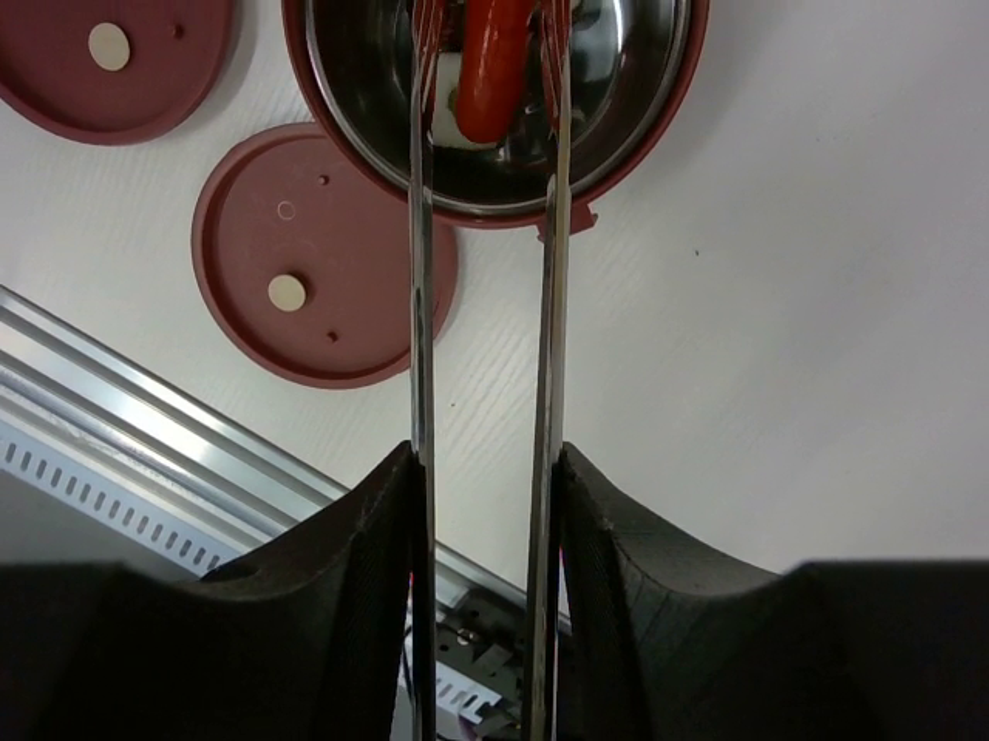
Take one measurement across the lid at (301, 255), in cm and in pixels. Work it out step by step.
Actual span ≈ 14.0 cm
Opposite edges: (301, 124), (301, 382)
Span in the image = 382 − 124 = 258 px
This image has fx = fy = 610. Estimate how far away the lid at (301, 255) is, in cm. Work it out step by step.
Depth = focal length × actual span / span in the image = 610 × 14.0 / 258 = 33.1 cm
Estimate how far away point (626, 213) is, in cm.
31.2
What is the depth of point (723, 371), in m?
0.34
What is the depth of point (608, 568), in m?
0.08
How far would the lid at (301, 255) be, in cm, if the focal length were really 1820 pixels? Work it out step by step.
Depth = focal length × actual span / span in the image = 1820 × 14.0 / 258 = 98.8 cm
